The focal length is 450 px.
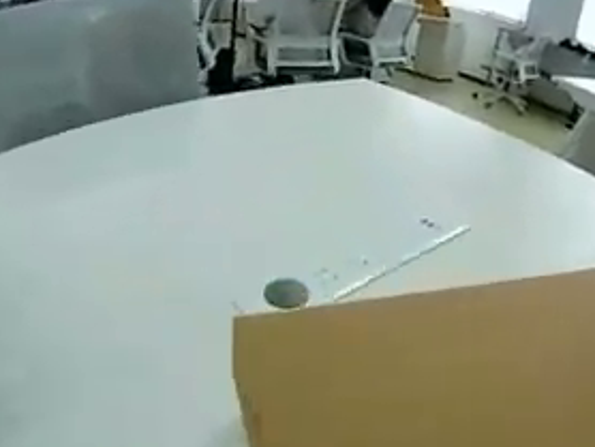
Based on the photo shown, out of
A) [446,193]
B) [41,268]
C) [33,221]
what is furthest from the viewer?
[446,193]

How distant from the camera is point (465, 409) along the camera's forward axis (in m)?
0.197

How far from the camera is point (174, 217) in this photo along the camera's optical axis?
1.652 ft

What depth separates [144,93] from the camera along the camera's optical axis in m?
0.883

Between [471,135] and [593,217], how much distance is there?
0.316 m

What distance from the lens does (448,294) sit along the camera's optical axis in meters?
0.273

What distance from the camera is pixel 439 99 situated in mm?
3908

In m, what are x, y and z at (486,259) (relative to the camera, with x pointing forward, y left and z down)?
(0.469, -0.210, 0.038)

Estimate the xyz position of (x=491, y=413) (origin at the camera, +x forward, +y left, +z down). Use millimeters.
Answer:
(193, -95, 94)

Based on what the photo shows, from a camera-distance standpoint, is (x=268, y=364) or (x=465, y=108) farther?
(x=465, y=108)

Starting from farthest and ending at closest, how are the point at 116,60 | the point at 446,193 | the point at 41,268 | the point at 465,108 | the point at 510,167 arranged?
1. the point at 465,108
2. the point at 116,60
3. the point at 510,167
4. the point at 446,193
5. the point at 41,268

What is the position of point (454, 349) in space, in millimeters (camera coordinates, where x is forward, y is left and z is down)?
(232, -87, 69)

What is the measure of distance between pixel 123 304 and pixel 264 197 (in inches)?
9.07

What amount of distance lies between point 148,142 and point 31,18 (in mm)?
411

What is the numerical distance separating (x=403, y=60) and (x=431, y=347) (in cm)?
370.9

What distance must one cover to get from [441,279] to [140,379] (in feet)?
0.982

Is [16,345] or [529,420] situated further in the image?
[16,345]

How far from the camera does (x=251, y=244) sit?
46.4cm

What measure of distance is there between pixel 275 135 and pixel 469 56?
4.805 metres

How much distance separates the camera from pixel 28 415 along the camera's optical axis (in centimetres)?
26.9

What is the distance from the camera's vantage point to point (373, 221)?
519mm

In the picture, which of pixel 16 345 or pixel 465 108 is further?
pixel 465 108

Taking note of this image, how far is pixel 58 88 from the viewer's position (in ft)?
2.534
